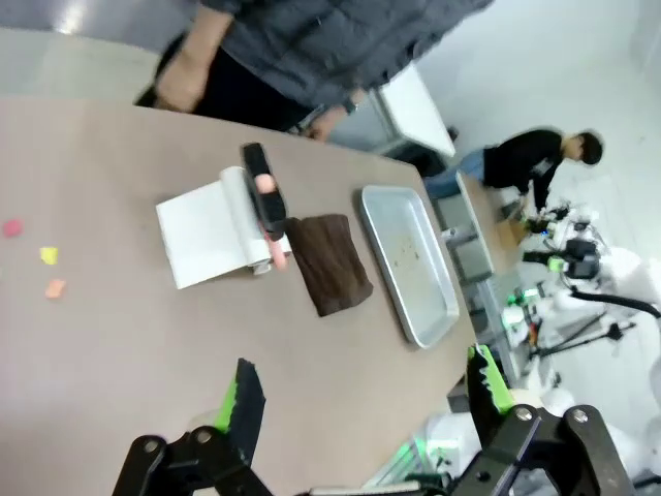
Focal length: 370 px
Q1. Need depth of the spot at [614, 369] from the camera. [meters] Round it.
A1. 2.83 m

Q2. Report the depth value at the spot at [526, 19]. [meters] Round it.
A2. 2.17 m

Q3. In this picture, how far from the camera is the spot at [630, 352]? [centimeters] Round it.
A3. 273 cm

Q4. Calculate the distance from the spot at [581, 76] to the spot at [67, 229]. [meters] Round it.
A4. 4.12 m

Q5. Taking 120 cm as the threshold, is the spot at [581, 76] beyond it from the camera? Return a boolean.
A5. True

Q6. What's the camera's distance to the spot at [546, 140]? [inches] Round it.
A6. 90 in

